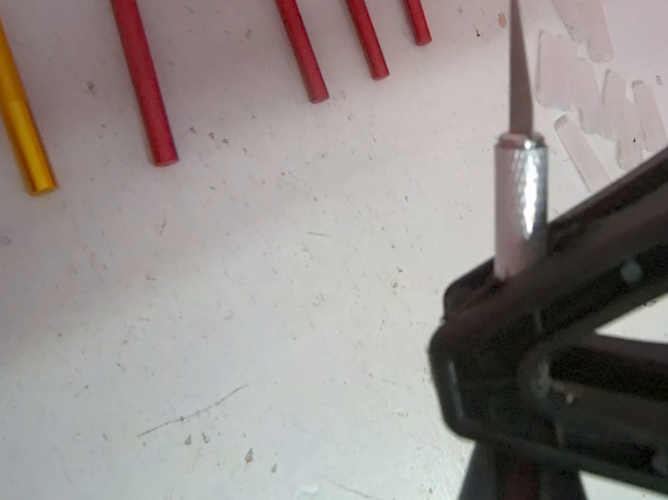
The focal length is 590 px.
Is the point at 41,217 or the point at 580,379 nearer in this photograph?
the point at 580,379

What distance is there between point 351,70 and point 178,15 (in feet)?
0.222

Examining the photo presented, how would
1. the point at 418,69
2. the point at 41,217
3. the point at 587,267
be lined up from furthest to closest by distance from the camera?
the point at 418,69 > the point at 41,217 > the point at 587,267

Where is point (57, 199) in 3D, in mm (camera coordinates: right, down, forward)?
(-82, -17, 219)

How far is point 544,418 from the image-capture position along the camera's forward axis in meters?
0.083

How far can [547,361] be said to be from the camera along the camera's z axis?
83 millimetres

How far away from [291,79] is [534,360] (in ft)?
0.625

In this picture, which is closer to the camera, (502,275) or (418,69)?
(502,275)

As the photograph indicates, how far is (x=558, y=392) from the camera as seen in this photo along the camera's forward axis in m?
0.082

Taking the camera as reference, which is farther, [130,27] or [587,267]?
[130,27]

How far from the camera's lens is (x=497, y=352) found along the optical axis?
0.084 metres

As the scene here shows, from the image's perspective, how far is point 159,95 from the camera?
226 millimetres

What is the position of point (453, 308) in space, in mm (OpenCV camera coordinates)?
(19, 9, 94)

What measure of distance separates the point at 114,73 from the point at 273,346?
0.344 feet

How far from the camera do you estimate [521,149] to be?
0.089m

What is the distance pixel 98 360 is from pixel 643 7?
340 millimetres

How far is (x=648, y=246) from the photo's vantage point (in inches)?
2.64

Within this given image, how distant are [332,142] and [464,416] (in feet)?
0.579

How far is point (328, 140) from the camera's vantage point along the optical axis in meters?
0.250

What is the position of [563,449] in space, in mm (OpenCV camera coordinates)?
(32, 26, 82)

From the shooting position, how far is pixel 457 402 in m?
0.087

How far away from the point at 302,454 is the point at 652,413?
0.560 feet

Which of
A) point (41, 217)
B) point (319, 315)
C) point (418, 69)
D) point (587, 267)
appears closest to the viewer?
point (587, 267)
